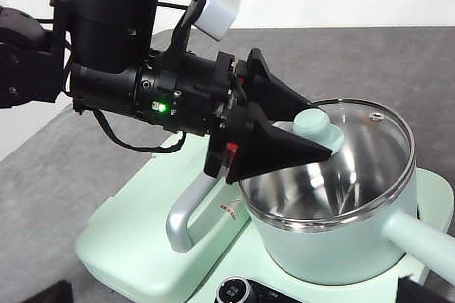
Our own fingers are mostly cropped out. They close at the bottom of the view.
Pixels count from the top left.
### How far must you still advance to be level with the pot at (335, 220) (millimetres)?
204 millimeters along the approach axis.

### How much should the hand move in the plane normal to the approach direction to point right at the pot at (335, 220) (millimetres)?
It's 77 millimeters right and 75 millimeters down.

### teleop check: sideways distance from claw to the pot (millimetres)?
Something like 77 millimeters right.

